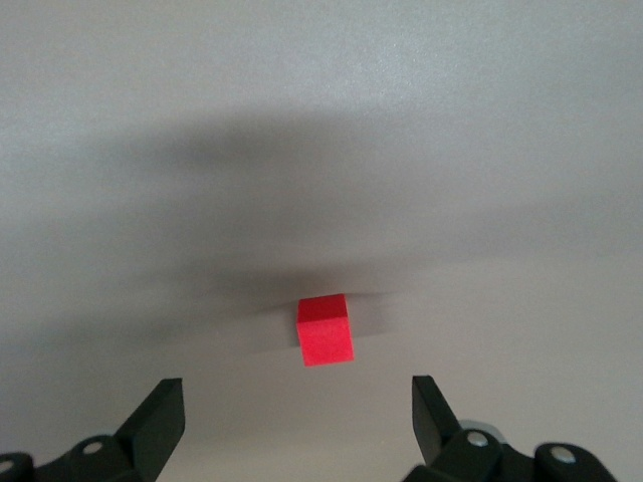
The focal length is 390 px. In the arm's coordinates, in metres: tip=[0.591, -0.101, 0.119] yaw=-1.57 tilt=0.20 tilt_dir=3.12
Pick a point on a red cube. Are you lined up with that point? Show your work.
Red cube: pixel (325, 327)
Spot straight below the gripper: (307, 270)
Gap right in the image ~ 0.013 m
Gap up in the image ~ -0.028 m
Image right, in the arm's axes = (cos(yaw), sin(yaw)) = (cos(-1.57), sin(-1.57)) = (0.001, -1.000)
Image up, in the arm's axes = (-sin(yaw), cos(yaw)) = (1.000, 0.001)
Move = gap right * image right + gap up * image up = 0.013 * (0.001, -1.000) + (-0.028) * (1.000, 0.001) = (-0.028, -0.013) m
New position = tip + move = (0.591, -0.101) + (-0.028, -0.013) = (0.563, -0.114) m
Length of the move = sqrt((-0.028)**2 + (-0.013)**2) = 0.031 m
Lined up (within 0.02 m)? 0.031 >= 0.02, so no
